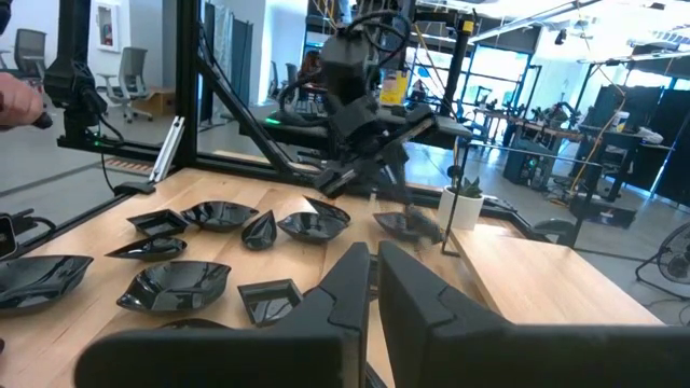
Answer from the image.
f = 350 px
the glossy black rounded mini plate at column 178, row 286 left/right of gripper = left
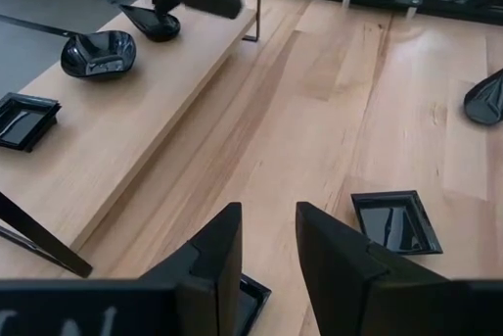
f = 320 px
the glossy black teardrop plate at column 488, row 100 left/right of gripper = right
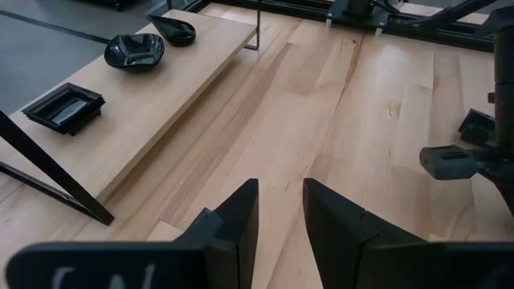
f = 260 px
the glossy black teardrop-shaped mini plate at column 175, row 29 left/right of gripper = left
